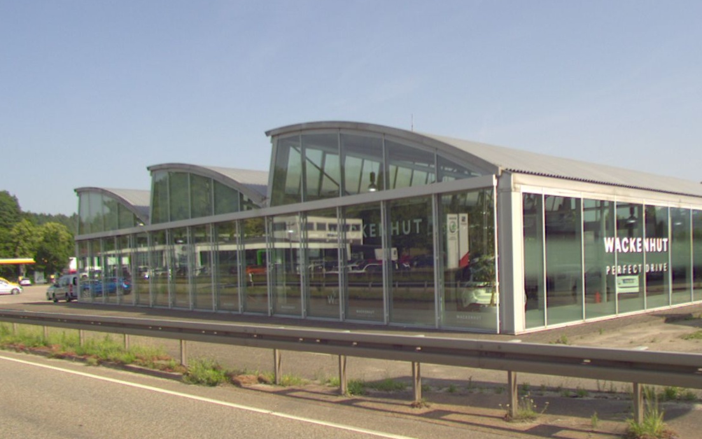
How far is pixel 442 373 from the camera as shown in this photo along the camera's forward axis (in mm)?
10173

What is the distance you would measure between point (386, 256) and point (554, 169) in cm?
538

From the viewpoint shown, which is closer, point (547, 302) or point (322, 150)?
point (547, 302)

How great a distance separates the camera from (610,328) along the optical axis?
16148 millimetres

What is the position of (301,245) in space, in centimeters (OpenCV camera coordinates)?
(-165, 87, 2161)

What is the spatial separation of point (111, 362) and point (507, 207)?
9.55 metres

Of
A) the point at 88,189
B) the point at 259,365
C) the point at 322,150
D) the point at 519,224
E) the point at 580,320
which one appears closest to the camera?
the point at 259,365

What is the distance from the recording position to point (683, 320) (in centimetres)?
1911

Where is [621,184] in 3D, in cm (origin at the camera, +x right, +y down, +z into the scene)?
(856, -108, 2005)

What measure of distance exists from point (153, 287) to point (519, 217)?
20.5 metres

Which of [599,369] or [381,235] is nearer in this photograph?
[599,369]

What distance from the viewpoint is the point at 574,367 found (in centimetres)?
588

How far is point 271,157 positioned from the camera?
23073 mm

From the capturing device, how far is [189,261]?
1083 inches

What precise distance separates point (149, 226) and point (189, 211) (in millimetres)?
3752

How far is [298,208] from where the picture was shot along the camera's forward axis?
21.6m

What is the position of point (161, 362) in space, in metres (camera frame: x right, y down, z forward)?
(-3.35, 2.46, 11.13)

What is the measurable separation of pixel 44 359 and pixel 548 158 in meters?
15.8

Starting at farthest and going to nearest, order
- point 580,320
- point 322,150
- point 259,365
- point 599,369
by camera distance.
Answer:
point 322,150
point 580,320
point 259,365
point 599,369

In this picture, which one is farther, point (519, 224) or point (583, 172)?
point (583, 172)

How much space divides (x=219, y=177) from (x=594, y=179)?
46.2 feet

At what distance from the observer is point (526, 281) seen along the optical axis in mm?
15651

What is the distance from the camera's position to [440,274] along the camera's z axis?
17.1 meters
